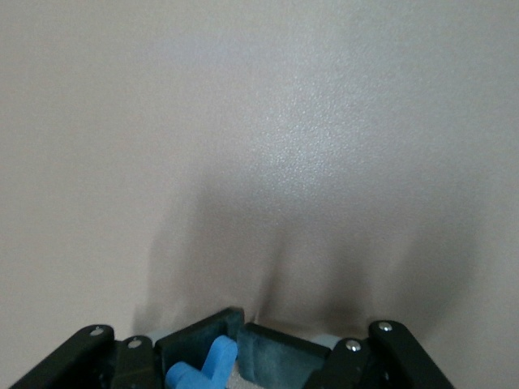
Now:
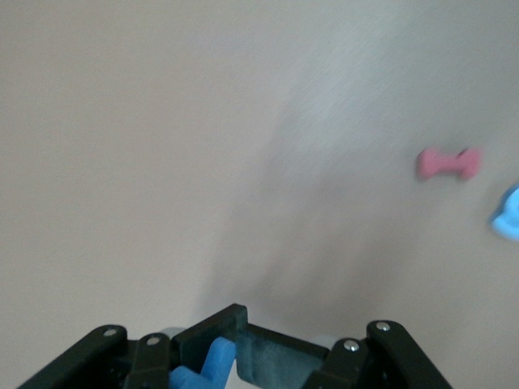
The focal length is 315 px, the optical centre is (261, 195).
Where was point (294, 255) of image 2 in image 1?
out of view
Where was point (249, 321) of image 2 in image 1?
on the gripper
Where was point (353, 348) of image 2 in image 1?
on the gripper
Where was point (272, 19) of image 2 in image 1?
[40, 244]
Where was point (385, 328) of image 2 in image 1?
on the gripper
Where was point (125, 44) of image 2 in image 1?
out of view
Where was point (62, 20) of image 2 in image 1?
out of view
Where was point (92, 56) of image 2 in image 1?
out of view
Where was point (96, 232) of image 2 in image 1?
out of view
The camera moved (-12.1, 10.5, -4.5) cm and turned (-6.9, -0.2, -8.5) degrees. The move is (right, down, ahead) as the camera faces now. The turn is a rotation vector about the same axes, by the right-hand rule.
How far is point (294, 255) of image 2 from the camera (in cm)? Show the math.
In image 1: out of view, so can't triangulate
Estimated depth ≈ 21.4 cm
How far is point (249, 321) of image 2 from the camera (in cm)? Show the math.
In image 1: it moves with the camera, so can't triangulate
Estimated depth ≈ 13.0 cm
